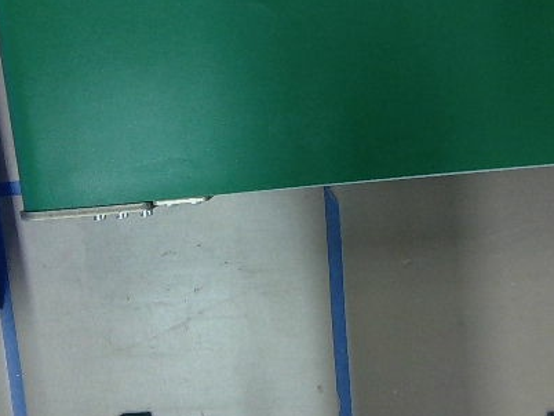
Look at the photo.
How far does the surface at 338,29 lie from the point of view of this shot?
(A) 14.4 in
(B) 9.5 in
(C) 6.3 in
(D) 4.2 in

A

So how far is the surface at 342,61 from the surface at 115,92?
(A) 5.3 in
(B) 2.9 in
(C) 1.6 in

A

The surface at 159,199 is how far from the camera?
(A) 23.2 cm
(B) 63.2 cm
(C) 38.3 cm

C

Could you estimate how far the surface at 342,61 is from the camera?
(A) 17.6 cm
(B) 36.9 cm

B

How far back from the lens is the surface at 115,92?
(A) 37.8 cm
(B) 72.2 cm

A

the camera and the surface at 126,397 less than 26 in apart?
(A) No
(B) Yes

B

